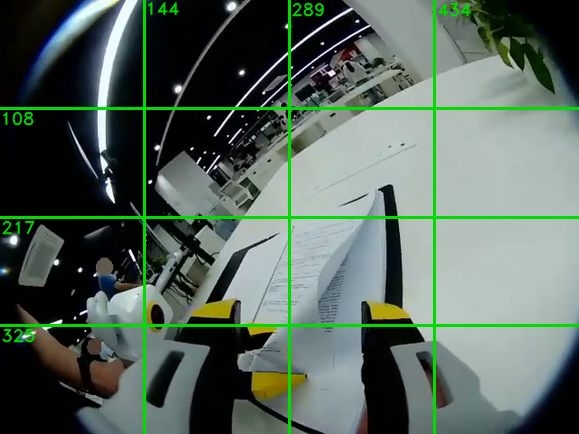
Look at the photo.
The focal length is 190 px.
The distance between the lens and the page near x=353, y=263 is 20 cm.
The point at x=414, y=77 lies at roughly 162 cm from the camera.
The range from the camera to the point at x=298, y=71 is 492 cm.
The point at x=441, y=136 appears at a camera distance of 24 cm.
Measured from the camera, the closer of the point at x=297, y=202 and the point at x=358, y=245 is the point at x=358, y=245.
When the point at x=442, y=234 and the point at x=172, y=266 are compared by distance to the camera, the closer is the point at x=442, y=234.
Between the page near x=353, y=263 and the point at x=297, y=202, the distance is 32 cm.
